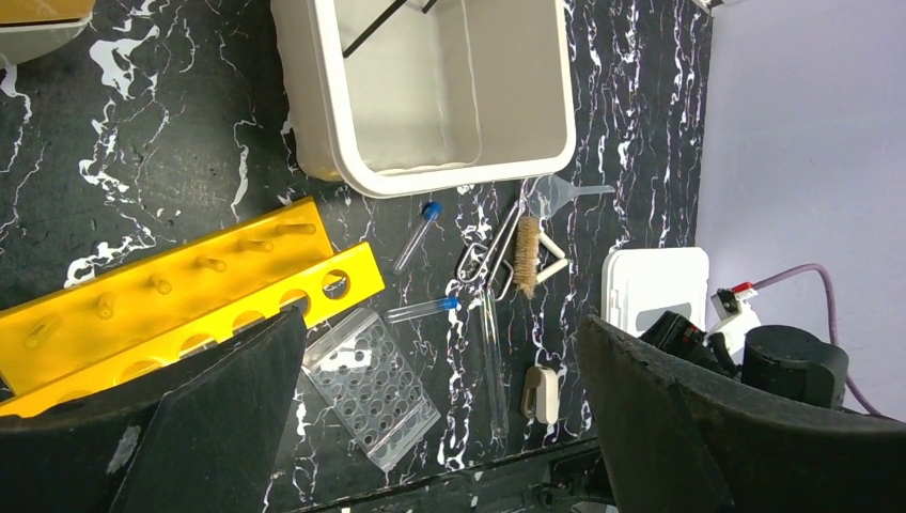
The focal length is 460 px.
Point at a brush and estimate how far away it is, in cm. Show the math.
Location: (527, 229)
Opposite edges: (523, 292), (529, 216)
Apparent size = √((529 - 523)² + (292 - 216)²) = 76 px
True size ≈ 9.1 cm
Distance = focal length · true size / apparent size = 460 · 9.1 / 76 = 55.1 cm
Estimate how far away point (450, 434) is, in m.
0.51
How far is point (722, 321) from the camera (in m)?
0.51
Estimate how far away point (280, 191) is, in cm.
39.0
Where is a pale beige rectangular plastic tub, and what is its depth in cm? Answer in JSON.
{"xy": [435, 112], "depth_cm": 47.3}
